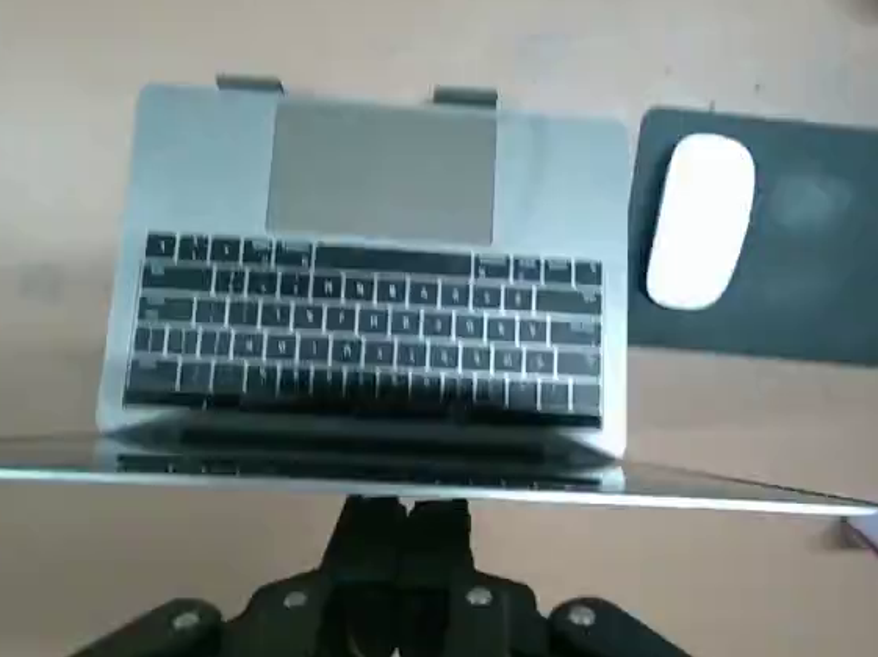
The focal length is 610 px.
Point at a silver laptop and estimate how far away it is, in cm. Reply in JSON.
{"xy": [362, 272], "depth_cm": 35.9}
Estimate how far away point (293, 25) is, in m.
0.385
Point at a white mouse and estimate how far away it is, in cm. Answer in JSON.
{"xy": [706, 208], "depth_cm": 38.8}
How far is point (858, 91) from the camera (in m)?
0.398
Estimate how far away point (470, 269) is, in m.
0.363
